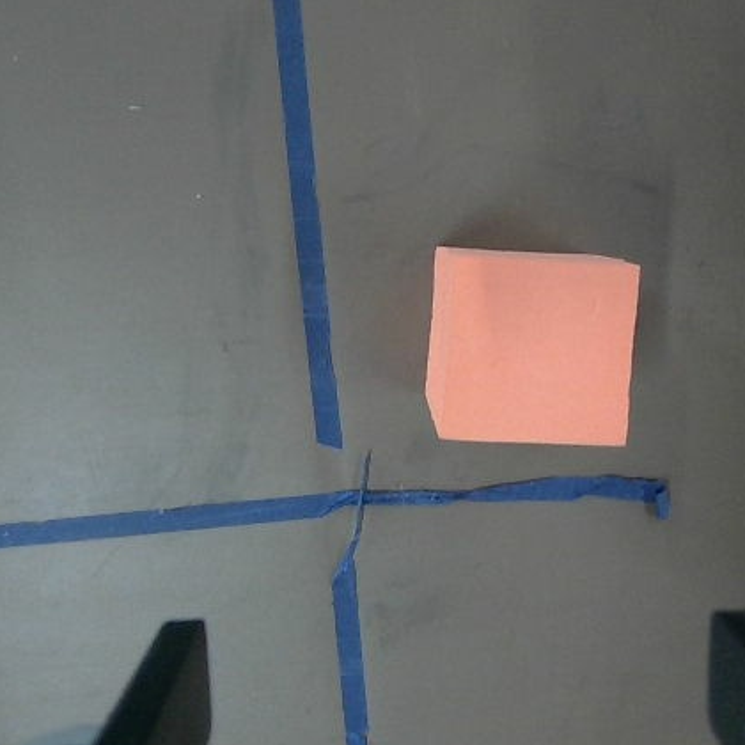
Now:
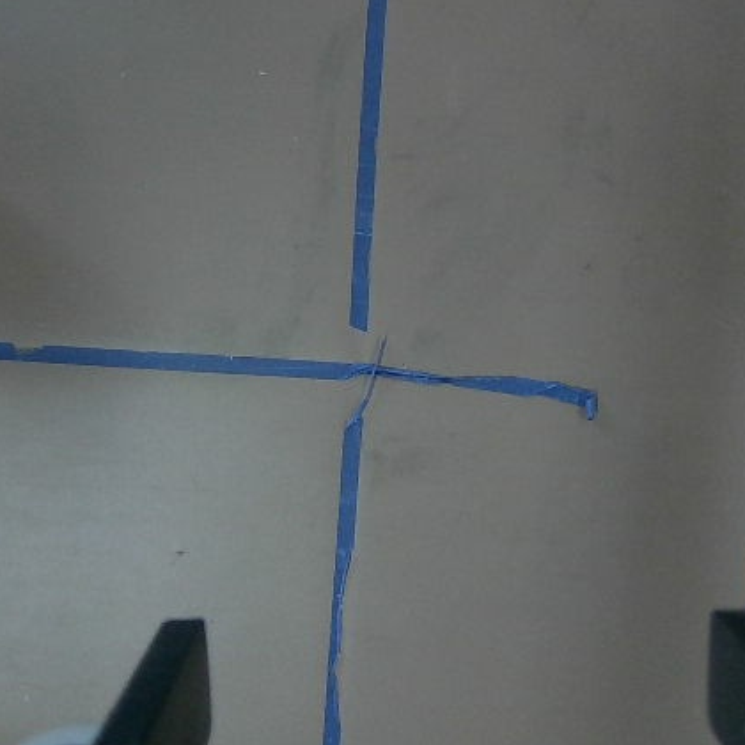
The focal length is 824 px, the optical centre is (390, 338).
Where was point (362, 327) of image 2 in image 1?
[335, 442]
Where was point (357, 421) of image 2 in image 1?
[347, 568]
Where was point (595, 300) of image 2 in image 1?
[650, 358]
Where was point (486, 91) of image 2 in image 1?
[461, 88]
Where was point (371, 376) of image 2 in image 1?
[358, 507]
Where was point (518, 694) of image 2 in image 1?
out of view
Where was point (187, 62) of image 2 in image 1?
[22, 110]
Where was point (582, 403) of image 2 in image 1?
[650, 498]
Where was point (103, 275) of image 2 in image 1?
out of view
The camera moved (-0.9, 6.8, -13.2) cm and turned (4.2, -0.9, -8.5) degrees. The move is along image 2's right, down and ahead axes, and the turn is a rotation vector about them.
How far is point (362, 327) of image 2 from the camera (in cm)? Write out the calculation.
Match in image 1: (335, 442)
Lens distortion: small
Corrected for the turn = (335, 442) rotated by (-4.2, 0.9, 8.5) degrees = (328, 495)
Parallax in y = 495 - 327 = 168 px
Pixels from centre = 495 - 338 = 157 px
Depth = (focal length * move down - pixels from centre * move ahead) / parallax = (824 * 6.8 - 157 * (-13.2)) / 168 = (5603.2 - (-2072.4)) / 168 = 7675.6 / 168 = 45.7 cm
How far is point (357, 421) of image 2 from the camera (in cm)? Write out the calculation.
Match in image 1: (347, 568)
Lens distortion: small
Corrected for the turn = (347, 568) rotated by (-4.2, 0.9, 8.5) degrees = (320, 626)
Parallax in y = 626 - 421 = 205 px
Pixels from centre = 626 - 338 = 288 px
Depth = (focal length * move down - pixels from centre * move ahead) / parallax = (824 * 6.8 - 288 * (-13.2)) / 205 = (5603.2 - (-3801.6)) / 205 = 9404.8 / 205 = 45.9 cm
